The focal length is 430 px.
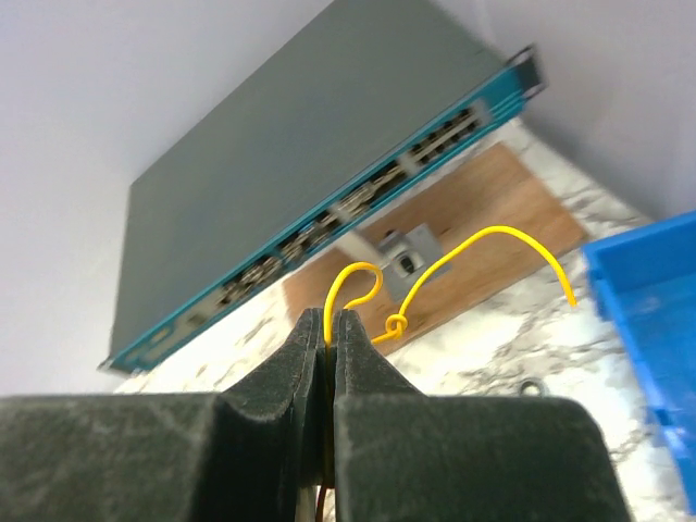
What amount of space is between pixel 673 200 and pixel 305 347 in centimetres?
55.6

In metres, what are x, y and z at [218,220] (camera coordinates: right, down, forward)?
(-0.132, -0.043, 0.423)

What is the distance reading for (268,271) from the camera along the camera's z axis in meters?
0.378

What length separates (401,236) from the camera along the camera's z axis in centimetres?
60.0

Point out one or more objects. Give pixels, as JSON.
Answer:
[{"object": "yellow wire", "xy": [471, 239]}]

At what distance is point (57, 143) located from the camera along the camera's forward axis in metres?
0.528

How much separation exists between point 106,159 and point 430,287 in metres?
0.475

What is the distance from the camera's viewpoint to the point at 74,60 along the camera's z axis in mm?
478

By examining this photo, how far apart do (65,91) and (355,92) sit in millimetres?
359

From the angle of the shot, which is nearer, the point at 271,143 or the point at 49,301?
the point at 271,143

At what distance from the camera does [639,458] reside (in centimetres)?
41.9

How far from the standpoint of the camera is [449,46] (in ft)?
1.123

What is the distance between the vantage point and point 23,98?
48.5cm

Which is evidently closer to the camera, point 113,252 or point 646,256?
point 646,256

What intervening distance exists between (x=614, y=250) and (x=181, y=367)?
0.736m

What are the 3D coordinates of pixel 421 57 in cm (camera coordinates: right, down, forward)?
(5.9, -17.3, 35.7)

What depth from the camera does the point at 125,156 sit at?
1.871 feet

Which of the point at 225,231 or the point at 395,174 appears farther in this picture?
the point at 225,231
